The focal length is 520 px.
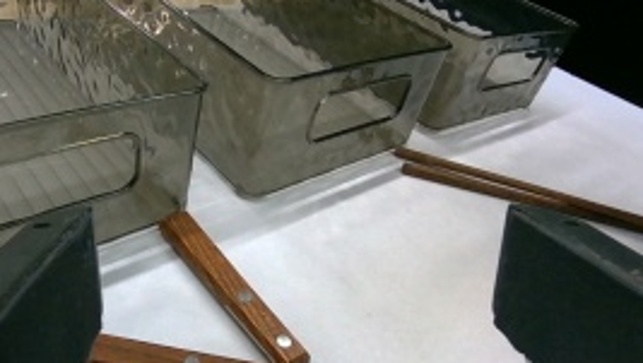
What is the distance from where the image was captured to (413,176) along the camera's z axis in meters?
0.36

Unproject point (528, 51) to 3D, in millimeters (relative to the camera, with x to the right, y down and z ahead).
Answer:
(155, -98, 421)

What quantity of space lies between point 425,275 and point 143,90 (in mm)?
178

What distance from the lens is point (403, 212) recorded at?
0.32 m

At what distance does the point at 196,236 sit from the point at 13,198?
8.5 cm

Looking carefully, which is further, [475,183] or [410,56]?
[475,183]

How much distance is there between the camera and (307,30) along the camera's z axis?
0.44m

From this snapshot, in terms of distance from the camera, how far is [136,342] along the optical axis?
19.2 cm

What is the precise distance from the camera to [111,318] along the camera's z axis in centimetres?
20.9

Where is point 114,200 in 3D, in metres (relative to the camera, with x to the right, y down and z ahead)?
(-0.092, 0.009, 0.223)

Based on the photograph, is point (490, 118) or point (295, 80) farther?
point (490, 118)

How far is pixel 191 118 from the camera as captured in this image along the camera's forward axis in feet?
0.75

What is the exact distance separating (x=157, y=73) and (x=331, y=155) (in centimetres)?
11.5

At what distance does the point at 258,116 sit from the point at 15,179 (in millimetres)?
117

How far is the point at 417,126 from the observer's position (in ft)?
1.36

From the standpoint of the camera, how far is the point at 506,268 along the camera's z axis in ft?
0.31

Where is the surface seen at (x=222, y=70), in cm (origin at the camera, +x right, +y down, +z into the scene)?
(-5.2, -5.8, 27.0)

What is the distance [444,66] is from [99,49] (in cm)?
23.0

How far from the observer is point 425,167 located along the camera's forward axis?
365mm

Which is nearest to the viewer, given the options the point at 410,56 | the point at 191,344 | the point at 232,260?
the point at 191,344

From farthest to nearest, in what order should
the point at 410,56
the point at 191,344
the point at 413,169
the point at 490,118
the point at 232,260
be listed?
the point at 490,118 → the point at 413,169 → the point at 410,56 → the point at 232,260 → the point at 191,344

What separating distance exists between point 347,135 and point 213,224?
3.97 inches

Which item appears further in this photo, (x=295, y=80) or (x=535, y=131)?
(x=535, y=131)
